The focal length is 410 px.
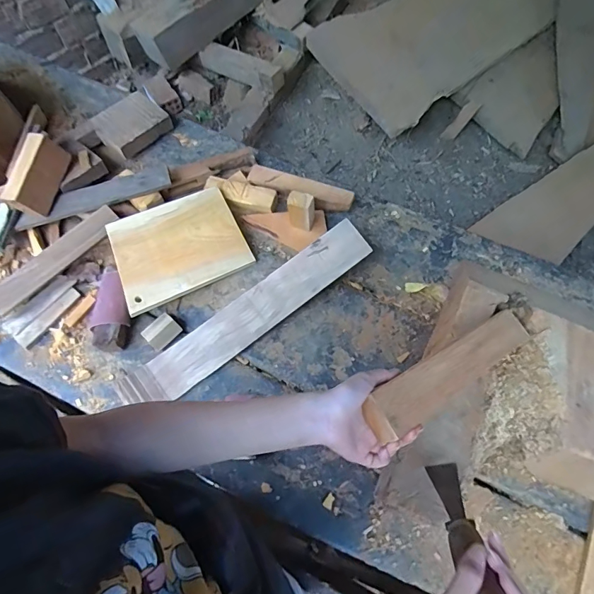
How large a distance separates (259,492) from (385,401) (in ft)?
1.206

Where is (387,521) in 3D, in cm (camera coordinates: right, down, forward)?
(14.2, 35.0, 64.6)

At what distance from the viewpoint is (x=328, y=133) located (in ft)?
6.061

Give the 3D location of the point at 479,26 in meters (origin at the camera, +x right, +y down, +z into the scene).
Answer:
(0.805, -1.196, 1.830)

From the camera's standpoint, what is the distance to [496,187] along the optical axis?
67.96 inches

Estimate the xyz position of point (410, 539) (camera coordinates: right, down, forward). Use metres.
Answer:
(0.175, 0.375, 0.640)

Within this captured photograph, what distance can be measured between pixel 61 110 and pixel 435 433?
3.598 feet

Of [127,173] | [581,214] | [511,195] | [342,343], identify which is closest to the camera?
[342,343]

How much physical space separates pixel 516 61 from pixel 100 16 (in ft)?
5.808

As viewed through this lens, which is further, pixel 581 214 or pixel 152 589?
pixel 581 214

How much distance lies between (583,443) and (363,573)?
0.431 metres

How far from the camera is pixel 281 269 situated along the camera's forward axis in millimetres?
777

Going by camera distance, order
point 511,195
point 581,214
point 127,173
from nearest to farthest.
1. point 127,173
2. point 581,214
3. point 511,195

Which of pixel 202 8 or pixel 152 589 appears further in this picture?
pixel 202 8

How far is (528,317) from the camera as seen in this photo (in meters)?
0.626

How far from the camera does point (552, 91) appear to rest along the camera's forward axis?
5.897 ft

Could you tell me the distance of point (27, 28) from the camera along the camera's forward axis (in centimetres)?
153.9

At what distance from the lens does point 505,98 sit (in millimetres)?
1812

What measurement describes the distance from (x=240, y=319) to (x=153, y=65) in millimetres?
1680

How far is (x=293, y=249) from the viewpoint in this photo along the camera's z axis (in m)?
0.864

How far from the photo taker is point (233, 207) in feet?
2.872

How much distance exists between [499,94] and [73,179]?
5.829 feet

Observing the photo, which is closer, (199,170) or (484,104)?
(199,170)
